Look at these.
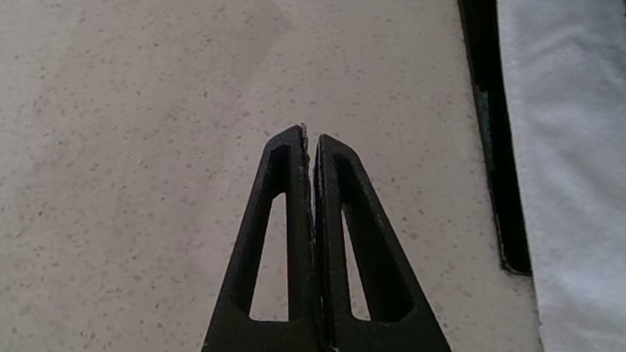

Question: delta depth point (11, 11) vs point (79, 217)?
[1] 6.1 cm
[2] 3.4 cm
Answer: [1]

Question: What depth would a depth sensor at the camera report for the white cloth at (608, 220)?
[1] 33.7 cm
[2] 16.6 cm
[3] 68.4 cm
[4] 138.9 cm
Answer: [1]

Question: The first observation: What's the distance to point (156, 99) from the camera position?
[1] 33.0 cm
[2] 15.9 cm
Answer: [1]

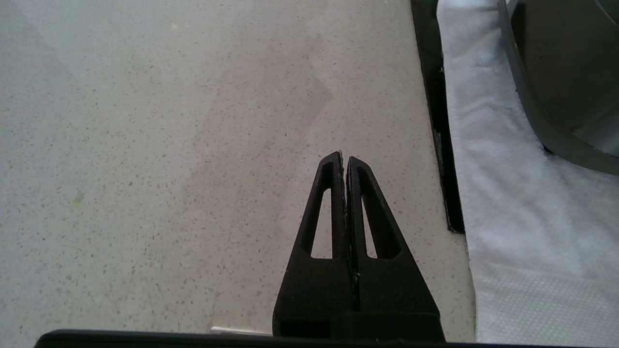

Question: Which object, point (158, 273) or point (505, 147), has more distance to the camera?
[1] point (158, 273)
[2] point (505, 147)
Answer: [2]

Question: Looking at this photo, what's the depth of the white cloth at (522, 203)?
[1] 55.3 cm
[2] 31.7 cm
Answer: [2]

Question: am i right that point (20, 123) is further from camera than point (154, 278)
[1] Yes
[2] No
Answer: [1]

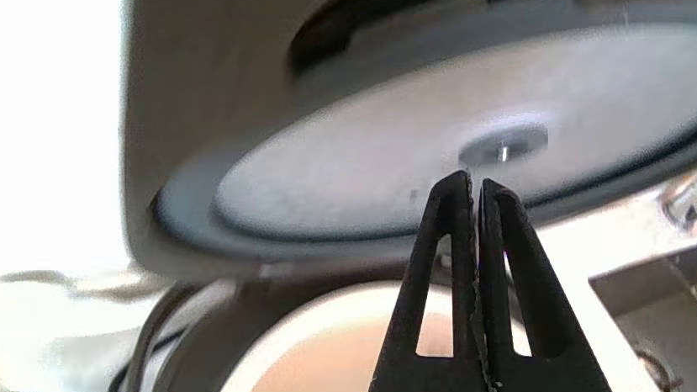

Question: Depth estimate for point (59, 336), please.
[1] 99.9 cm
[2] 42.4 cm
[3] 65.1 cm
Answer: [2]

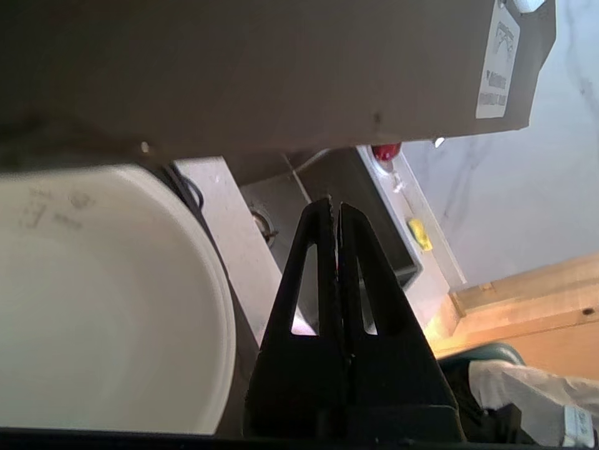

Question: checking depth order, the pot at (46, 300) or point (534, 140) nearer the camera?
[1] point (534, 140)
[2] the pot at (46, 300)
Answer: [2]

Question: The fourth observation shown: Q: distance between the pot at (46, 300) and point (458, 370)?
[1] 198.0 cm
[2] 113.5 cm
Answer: [2]

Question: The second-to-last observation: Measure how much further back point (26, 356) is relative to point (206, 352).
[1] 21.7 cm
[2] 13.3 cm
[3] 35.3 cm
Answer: [2]

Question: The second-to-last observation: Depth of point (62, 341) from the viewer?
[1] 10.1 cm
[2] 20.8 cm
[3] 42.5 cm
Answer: [3]

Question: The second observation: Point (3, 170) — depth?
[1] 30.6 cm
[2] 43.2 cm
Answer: [1]

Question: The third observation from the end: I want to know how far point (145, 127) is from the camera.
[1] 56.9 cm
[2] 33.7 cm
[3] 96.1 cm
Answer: [2]

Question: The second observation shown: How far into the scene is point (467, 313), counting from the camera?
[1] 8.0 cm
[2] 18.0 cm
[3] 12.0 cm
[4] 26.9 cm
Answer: [4]

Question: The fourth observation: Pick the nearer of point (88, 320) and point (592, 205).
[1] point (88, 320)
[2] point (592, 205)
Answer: [1]

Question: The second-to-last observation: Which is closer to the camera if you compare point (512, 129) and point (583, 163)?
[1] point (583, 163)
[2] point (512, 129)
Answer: [2]

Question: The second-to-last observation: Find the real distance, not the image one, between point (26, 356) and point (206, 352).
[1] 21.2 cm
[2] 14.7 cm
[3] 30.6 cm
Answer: [1]

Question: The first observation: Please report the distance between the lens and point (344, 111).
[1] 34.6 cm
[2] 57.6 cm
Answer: [1]

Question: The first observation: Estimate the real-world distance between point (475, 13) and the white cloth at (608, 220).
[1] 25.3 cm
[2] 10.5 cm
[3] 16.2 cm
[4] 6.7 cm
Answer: [3]

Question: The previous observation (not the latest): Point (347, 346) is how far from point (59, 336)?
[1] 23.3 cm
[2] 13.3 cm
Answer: [1]

